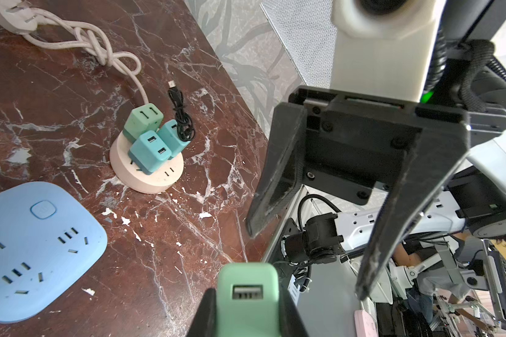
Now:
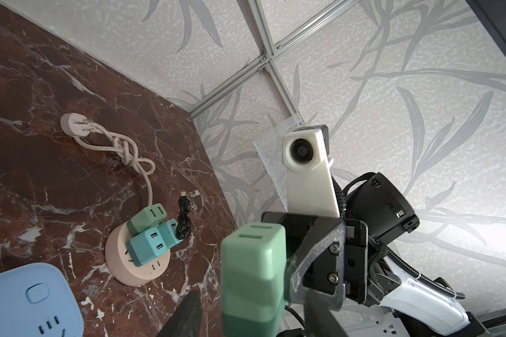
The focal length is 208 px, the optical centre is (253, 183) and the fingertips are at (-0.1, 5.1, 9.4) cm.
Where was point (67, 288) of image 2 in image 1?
[74, 202]
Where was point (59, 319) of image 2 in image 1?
[77, 229]
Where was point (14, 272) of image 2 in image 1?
[8, 193]
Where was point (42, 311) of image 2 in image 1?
[56, 224]
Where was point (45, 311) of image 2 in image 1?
[59, 224]
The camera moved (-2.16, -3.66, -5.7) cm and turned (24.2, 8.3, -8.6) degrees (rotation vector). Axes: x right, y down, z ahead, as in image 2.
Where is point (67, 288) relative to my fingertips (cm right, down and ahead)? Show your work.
Same point in image 1: (74, 202)
Lens distortion: small
Corrected for the turn = (74, 202) rotated by (-24.2, -8.3, 8.6) degrees = (-23, 272)
Disparity in x = -23 - 67 = -90 px
Pixels from centre = -23 - 253 = -276 px
Depth = (focal length * move right - pixels from centre * move ahead) / disparity = (208 * (-2.16) - (-276) * (-5.7)) / (-90) = (-449.28 - 1573.2) / (-90) = -2022.48 / (-90) = 22.5 cm
Right of the camera ≈ -20.3 cm
Down from the camera ≈ 10.6 cm
From the fingertips = (right, down, depth) - fingertips = (-20.3, 10.6, 22.5) - (-0.1, 5.1, 9.4) = (-20.2, 5.5, 13.1) cm
Would the fingertips close on that exact spot? no
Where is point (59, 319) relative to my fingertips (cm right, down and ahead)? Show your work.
Same point in image 1: (77, 229)
Lens distortion: small
Corrected for the turn = (77, 229) rotated by (-24.2, -8.3, 8.6) degrees = (-44, 313)
Disparity in x = -44 - 59 = -103 px
Pixels from centre = -44 - 253 = -297 px
Depth = (focal length * move right - pixels from centre * move ahead) / disparity = (208 * (-2.16) - (-297) * (-5.7)) / (-103) = (-449.28 - 1692.9) / (-103) = -2142.18 / (-103) = 20.8 cm
Right of the camera ≈ -19.5 cm
Down from the camera ≈ 12.8 cm
From the fingertips = (right, down, depth) - fingertips = (-19.5, 12.8, 20.8) - (-0.1, 5.1, 9.4) = (-19.4, 7.7, 11.4) cm
Would the fingertips close on that exact spot? no
